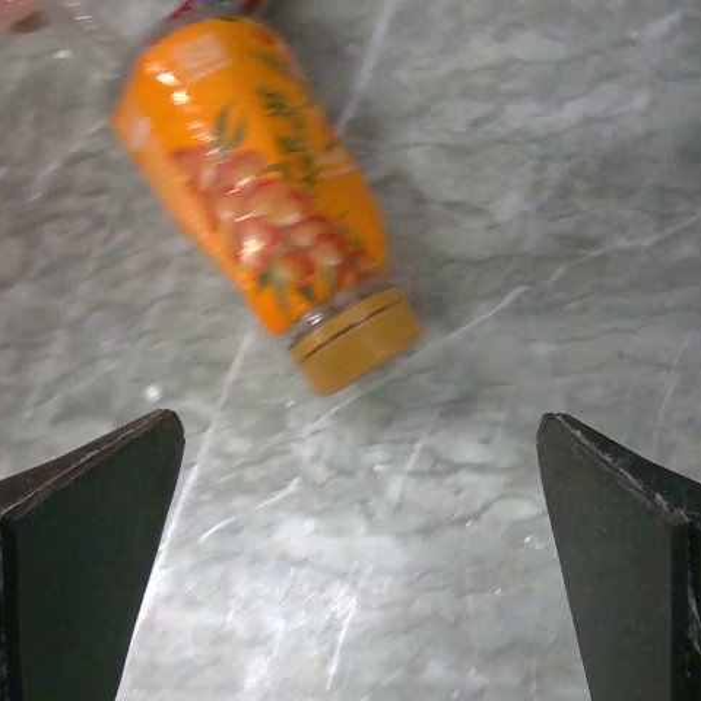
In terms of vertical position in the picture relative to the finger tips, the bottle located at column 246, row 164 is further up.
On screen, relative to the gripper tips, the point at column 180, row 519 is lower.
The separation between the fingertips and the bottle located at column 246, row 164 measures 8 cm.
